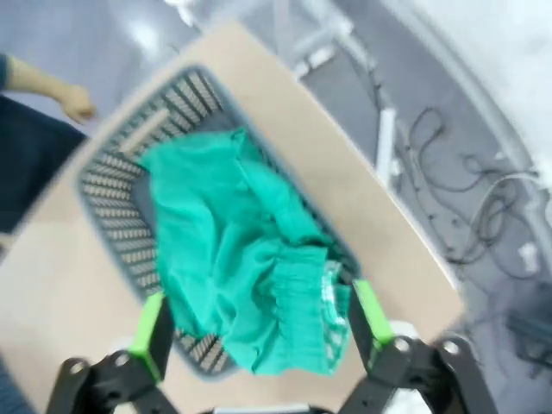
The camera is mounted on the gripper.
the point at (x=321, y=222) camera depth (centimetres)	32
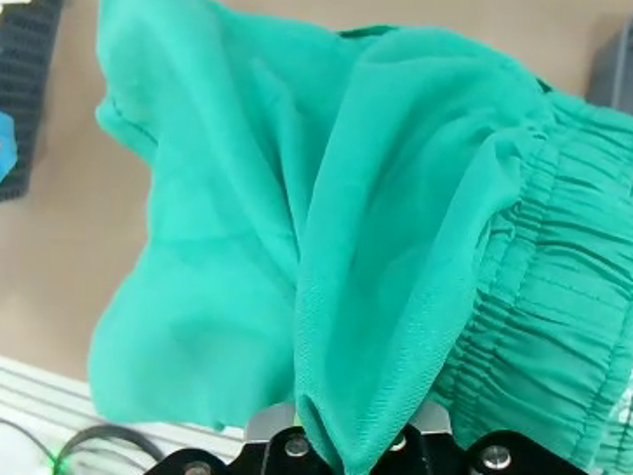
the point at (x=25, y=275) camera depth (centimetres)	72
